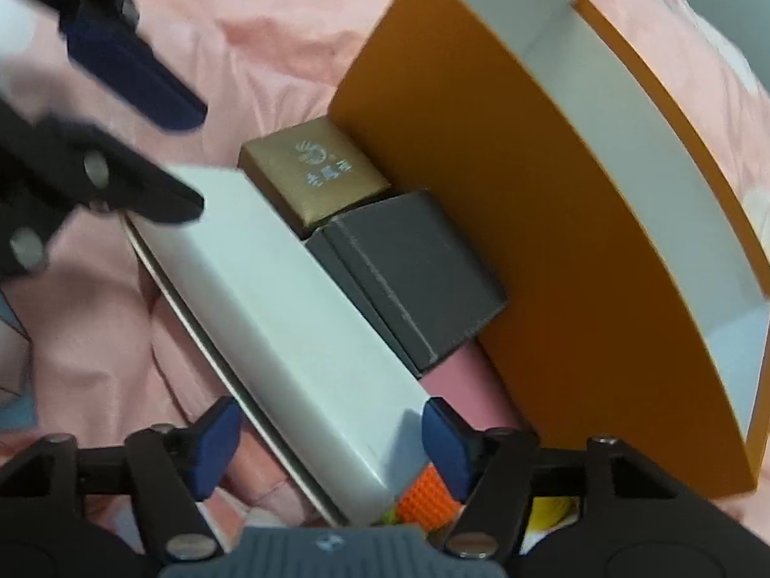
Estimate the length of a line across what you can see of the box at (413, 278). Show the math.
True span ≈ 7.8 cm
Edges: (358, 208), (464, 342)
Span in the image = √((464 − 358)² + (342 − 208)²) = 171 px
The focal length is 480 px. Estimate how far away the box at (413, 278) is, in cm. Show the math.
Depth = focal length × true span ÷ span in the image = 480 × 7.8 ÷ 171 = 21.9 cm
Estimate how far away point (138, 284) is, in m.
0.192
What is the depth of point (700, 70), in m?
0.372
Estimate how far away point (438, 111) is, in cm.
22.3
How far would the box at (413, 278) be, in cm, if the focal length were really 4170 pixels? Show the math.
Depth = focal length × true span ÷ span in the image = 4170 × 7.8 ÷ 171 = 190.2 cm
